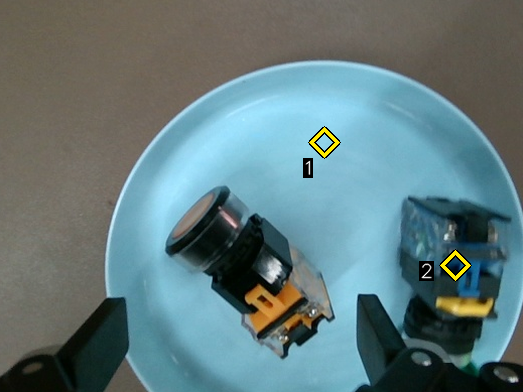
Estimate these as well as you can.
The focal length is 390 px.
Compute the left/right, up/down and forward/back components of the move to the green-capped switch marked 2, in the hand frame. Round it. 8 cm to the right; 2 cm up; 1 cm back.
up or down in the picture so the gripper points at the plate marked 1 Up.
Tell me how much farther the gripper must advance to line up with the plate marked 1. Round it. Approximately 2 cm.
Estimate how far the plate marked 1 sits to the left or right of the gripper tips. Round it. 4 cm to the right.
